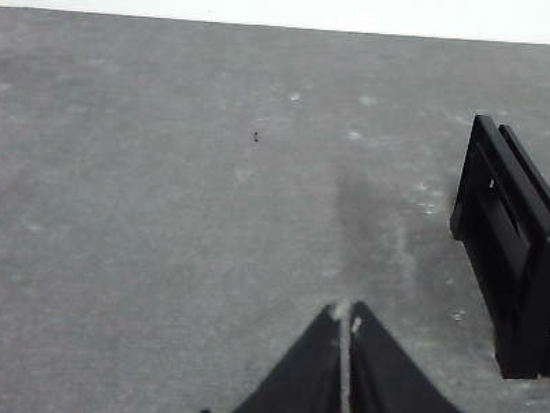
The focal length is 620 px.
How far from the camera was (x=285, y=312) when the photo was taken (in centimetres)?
31.2

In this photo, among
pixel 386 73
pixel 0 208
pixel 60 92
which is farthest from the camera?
pixel 386 73

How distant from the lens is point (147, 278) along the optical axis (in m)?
0.33

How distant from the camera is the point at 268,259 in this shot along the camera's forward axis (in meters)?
0.35

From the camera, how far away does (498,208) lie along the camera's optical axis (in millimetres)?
307

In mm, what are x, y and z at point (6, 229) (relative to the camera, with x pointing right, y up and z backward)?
(-147, -12, -365)

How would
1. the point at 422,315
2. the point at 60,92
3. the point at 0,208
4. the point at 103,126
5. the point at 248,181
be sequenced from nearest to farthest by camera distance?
the point at 422,315 → the point at 0,208 → the point at 248,181 → the point at 103,126 → the point at 60,92

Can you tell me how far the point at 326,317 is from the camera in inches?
4.60

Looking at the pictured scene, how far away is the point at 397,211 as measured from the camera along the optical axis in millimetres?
389

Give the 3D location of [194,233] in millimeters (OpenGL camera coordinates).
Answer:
(-46, -15, -366)

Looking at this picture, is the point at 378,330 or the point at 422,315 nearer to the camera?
the point at 378,330

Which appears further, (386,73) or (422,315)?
(386,73)

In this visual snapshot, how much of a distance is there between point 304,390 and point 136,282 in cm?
25.1

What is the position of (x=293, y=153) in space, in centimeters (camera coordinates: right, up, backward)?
(1.3, 3.8, -45.1)

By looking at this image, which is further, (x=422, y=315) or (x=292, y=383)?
(x=422, y=315)

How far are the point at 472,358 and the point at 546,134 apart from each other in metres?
0.28

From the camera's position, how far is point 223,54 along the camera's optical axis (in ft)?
2.02

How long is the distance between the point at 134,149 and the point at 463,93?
299 millimetres

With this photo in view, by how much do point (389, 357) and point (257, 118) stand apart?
1.355 feet

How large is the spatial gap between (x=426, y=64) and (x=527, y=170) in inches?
14.40

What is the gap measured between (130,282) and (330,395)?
244mm

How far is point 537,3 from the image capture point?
662 mm

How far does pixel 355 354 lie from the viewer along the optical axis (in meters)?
0.10
